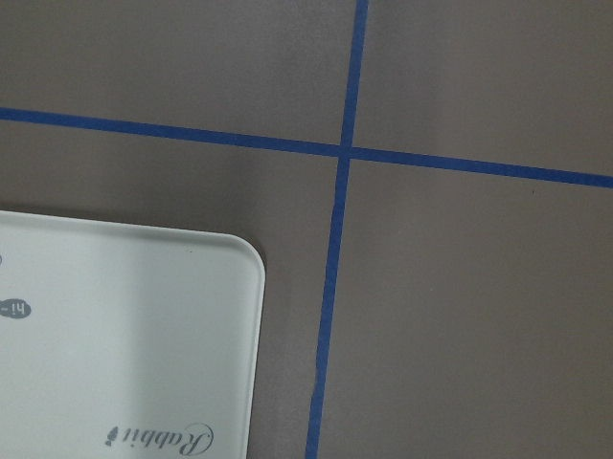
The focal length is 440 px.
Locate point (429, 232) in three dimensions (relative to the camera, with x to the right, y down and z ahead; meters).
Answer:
(0.105, 0.004, 0.379)

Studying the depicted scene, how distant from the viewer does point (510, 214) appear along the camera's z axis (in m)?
0.38

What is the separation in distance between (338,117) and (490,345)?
23.6 centimetres

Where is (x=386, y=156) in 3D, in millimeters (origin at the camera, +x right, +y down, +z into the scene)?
(68, -61, 378)

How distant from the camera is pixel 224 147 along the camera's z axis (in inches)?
14.73

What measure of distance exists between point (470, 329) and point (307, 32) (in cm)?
29.1

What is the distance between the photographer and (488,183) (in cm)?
38.0

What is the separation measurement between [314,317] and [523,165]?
22.3 cm

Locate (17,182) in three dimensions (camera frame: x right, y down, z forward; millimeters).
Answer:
(-242, -38, 369)

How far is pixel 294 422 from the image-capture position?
1.229ft

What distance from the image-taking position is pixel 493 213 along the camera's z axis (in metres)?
0.38

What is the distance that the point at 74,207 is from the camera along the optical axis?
370 millimetres

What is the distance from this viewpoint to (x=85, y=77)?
0.37 meters

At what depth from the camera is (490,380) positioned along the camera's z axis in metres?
0.38

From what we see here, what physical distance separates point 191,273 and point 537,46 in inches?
14.03

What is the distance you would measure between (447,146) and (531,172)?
0.08 metres

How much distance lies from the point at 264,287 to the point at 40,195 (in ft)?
0.67

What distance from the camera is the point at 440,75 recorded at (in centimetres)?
37.9
